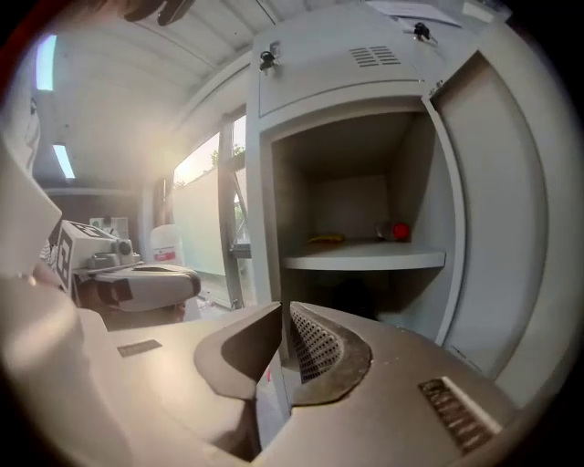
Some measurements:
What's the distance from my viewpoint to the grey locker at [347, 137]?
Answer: 22.5 centimetres
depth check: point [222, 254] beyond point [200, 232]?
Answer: no
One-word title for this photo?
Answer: Locker
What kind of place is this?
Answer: It is an indoor room with metal lockers, a window and ceiling lights.
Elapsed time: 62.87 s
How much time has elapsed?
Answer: 62.87 s
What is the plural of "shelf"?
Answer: The plural of "shelf" is "shelves".
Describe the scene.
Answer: A gripper points toward an open pale metal locker with a shelf holding a small yellow item and a small red item. Another robot arm or gripper is visible on the left, near a bright window. Strip lights hang from the pale ceiling.
